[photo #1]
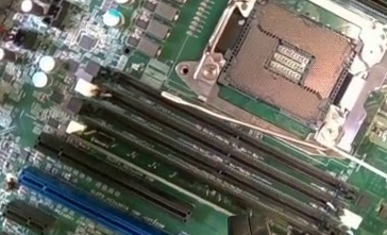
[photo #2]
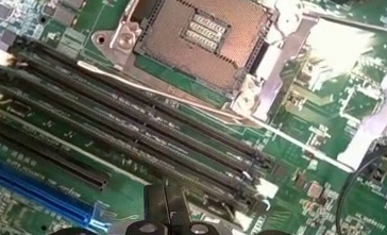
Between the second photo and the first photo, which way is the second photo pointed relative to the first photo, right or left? right
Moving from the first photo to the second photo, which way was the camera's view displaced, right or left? right
